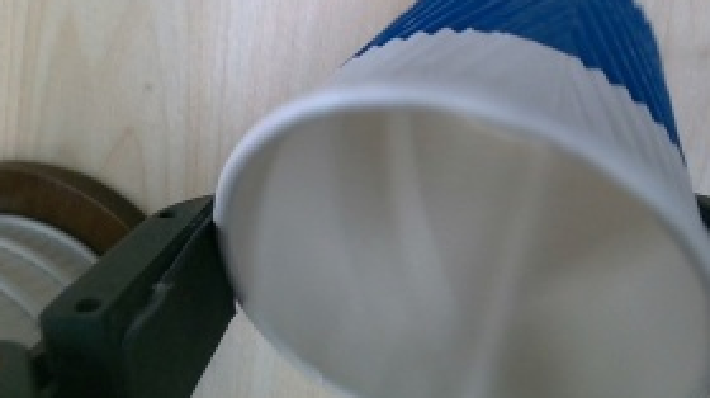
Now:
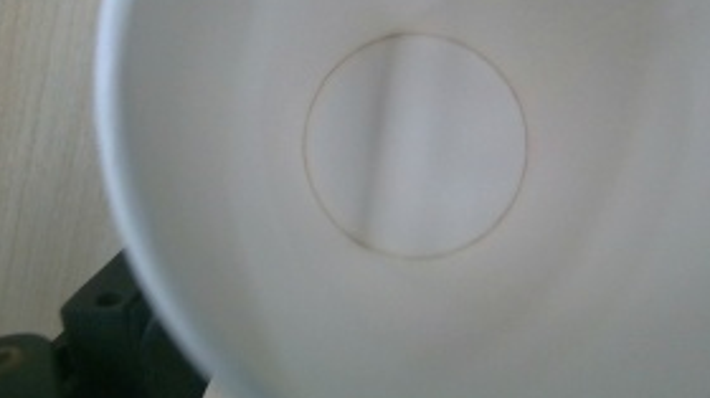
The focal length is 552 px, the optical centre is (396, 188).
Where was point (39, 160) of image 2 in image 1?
[231, 82]
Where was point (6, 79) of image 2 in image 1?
[198, 15]
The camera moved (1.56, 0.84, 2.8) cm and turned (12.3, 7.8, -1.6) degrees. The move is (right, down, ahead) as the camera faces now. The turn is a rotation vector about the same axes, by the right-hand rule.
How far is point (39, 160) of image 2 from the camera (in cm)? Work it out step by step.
In image 1: (231, 82)
Lens distortion: small
Without the rotation = (231, 82) rotated by (-12.3, -7.8, 1.6) degrees = (151, 194)
Shift in x = 151 - 39 = 112 px
Pixels from centre = 151 - 396 = -245 px
Depth = (focal length * move right - pixels from centre * move ahead) / shift = (552 * 1.56 - (-245) * 2.8) / 112 = (861.12 - (-686)) / 112 = 1547.12 / 112 = 13.8 cm
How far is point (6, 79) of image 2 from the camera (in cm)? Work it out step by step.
In image 1: (198, 15)
Lens distortion: small
Without the rotation = (198, 15) rotated by (-12.3, -7.8, 1.6) degrees = (123, 126)
Shift in x = 123 - 6 = 117 px
Pixels from centre = 123 - 396 = -273 px
Depth = (focal length * move right - pixels from centre * move ahead) / shift = (552 * 1.56 - (-273) * 2.8) / 117 = (861.12 - (-764.4)) / 117 = 1625.52 / 117 = 13.9 cm
